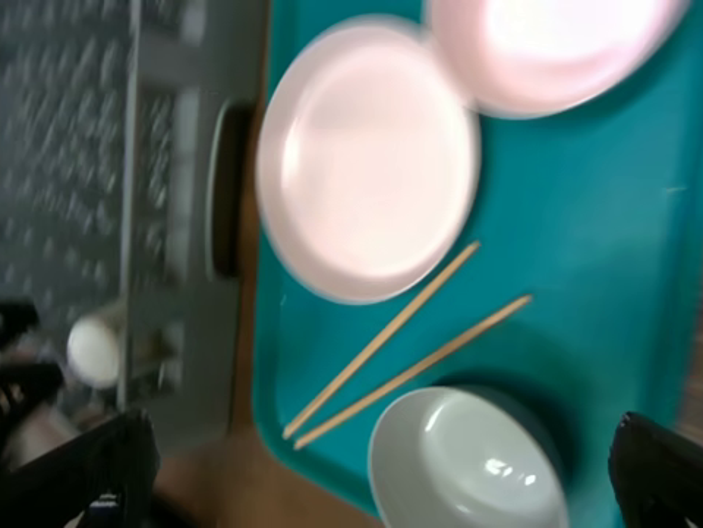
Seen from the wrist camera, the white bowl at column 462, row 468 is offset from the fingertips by 5 cm to the right.
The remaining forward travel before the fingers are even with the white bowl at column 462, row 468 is 15 cm.
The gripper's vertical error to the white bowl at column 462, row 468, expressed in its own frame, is 18 cm down.
